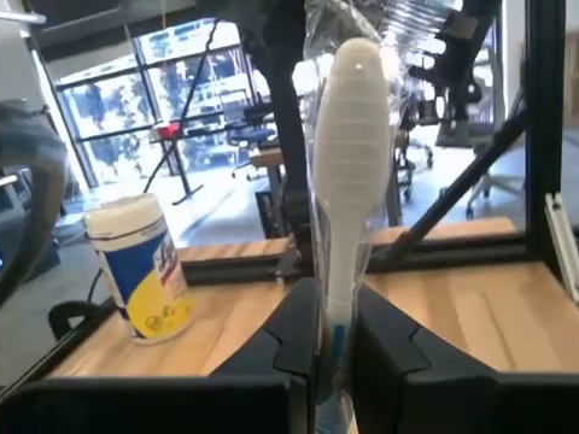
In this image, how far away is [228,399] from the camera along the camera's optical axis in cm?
3.5

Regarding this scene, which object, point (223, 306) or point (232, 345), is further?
point (223, 306)

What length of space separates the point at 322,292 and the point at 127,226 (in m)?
0.496

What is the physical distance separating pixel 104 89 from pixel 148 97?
56.7 centimetres

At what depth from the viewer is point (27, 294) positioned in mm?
3056

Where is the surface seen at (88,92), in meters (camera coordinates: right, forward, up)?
(-2.485, 4.848, 1.547)

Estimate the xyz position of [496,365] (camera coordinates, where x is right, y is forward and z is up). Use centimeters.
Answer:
(22.6, 41.8, -16.2)

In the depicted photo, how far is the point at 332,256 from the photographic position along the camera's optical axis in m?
0.084

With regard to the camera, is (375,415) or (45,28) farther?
(45,28)

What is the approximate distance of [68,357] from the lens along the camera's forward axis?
60.0cm

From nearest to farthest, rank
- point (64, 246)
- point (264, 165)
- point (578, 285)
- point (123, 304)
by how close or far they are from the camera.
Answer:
point (578, 285) → point (123, 304) → point (264, 165) → point (64, 246)

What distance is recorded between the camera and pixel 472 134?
2.721 meters

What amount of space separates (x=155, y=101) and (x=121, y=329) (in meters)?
4.690

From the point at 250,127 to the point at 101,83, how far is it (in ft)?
6.325

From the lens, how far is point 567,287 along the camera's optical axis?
1.668 feet

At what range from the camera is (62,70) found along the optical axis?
4811 millimetres

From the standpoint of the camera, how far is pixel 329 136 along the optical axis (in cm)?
7.9
